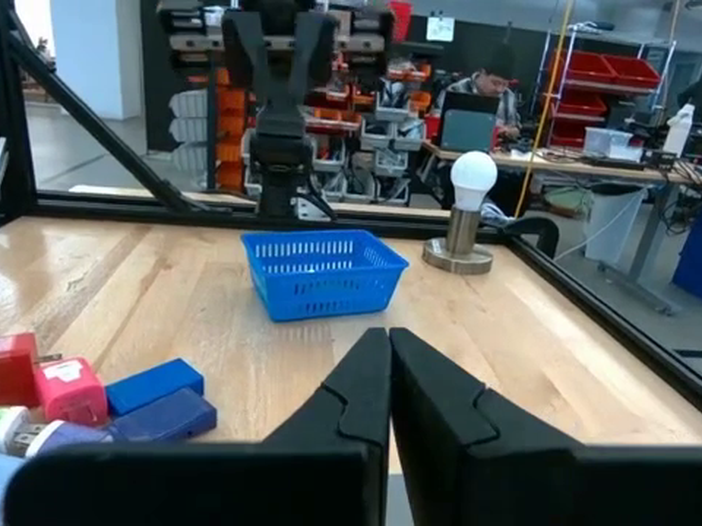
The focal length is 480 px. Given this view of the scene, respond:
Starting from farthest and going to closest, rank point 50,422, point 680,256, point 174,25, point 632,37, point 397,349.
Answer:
point 632,37
point 680,256
point 174,25
point 50,422
point 397,349

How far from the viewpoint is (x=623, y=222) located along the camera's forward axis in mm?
2865

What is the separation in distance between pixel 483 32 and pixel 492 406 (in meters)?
4.082

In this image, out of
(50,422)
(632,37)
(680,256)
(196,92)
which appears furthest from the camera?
(632,37)

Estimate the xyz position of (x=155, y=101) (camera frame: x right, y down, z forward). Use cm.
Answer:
(-141.1, -116.5, 338.9)

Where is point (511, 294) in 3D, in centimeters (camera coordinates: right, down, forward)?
(19.5, 3.9, 58.4)

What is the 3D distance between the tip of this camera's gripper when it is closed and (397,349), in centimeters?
1.9

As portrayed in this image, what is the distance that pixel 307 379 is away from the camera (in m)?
0.384

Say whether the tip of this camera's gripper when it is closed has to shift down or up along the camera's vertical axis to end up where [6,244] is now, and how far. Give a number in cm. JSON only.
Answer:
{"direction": "up", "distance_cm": 4.1}

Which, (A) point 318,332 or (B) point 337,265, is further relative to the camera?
(B) point 337,265

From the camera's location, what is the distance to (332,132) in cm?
212.9

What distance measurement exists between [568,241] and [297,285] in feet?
10.384

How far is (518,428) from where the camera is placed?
0.061 metres

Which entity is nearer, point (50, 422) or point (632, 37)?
point (50, 422)

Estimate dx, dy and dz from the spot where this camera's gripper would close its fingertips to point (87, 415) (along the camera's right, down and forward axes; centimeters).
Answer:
(-17.7, 7.9, 18.8)

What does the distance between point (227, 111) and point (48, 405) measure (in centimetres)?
242.7

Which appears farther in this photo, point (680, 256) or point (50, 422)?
point (680, 256)

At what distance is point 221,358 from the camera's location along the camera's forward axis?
1.299 ft

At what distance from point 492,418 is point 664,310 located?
2.888 m

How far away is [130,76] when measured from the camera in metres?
4.207

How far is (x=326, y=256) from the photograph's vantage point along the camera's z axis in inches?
22.08

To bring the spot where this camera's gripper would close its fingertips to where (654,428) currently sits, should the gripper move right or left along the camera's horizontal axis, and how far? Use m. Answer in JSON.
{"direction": "right", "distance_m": 0.230}

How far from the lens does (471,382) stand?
0.249 feet

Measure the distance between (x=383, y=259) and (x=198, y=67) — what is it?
0.267 meters

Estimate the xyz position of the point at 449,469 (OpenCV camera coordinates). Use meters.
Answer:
(0.013, 0.027, 0.062)

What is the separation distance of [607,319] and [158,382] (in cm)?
46.4

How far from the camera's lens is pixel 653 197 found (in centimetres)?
279.3
